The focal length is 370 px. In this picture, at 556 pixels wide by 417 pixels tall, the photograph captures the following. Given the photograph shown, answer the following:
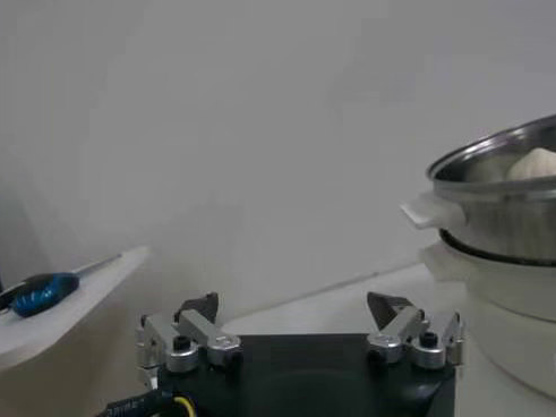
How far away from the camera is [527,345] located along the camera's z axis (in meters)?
0.328

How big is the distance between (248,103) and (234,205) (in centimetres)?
18.9

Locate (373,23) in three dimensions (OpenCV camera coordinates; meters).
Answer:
(0.162, -0.315, 0.643)

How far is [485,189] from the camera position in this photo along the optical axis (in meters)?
0.309

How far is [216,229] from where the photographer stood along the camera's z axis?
2.374 ft

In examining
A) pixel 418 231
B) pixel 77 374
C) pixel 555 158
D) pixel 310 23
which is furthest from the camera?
pixel 77 374

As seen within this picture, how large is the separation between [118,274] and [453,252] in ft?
1.398

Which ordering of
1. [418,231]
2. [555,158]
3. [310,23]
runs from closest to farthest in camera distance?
[555,158] → [310,23] → [418,231]

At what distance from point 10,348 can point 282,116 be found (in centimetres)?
51.9

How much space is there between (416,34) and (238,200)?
42.4 centimetres

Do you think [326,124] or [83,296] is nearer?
[83,296]

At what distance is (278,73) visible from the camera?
0.665 meters

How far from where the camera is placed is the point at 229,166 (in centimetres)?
69.9

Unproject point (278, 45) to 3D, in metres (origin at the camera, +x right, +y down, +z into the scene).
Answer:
(0.000, -0.284, 0.657)

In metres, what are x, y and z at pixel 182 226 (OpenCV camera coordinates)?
(-0.186, 0.034, 0.725)

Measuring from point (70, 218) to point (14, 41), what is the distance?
33.8 centimetres

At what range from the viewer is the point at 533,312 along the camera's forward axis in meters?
0.314

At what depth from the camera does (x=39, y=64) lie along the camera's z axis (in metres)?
0.681

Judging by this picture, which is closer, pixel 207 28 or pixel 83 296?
pixel 83 296

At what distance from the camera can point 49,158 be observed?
2.335ft

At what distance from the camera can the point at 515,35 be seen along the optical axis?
0.633m

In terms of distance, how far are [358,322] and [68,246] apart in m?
0.579
